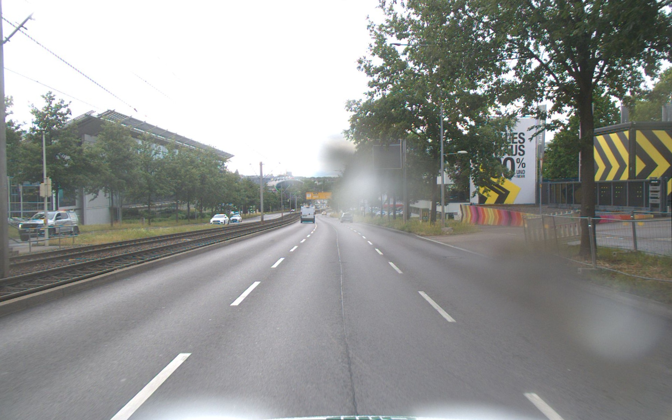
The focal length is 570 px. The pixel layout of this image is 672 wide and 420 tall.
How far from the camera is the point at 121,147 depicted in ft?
200

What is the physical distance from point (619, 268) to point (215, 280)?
8.93 meters

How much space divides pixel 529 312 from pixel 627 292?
2.35 meters

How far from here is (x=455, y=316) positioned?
818 cm

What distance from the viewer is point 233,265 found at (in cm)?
1542

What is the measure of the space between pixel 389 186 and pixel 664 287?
52.1 m

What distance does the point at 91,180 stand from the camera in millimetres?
51086

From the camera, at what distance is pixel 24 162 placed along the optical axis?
47.5 meters

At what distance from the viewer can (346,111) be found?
119ft

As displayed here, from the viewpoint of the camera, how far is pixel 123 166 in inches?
2397

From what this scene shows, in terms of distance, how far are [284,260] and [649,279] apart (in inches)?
387

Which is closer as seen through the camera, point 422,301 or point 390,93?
point 422,301

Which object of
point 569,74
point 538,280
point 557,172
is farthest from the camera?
point 557,172

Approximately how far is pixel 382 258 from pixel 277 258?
3.32 m

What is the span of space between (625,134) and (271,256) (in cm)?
3387

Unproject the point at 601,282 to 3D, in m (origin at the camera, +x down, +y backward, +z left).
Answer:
(1.39, -10.84, -4.99)

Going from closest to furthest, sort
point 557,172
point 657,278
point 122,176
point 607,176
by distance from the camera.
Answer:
point 657,278 → point 607,176 → point 557,172 → point 122,176

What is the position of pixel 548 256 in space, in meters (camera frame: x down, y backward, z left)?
(1.33, -15.75, -5.77)

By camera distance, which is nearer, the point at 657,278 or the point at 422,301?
the point at 422,301

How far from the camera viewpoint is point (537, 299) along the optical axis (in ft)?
32.6

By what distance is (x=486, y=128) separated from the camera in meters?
34.0

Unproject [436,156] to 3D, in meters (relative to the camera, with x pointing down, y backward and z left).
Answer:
(-3.26, -38.94, -6.54)

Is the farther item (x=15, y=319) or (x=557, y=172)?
(x=557, y=172)
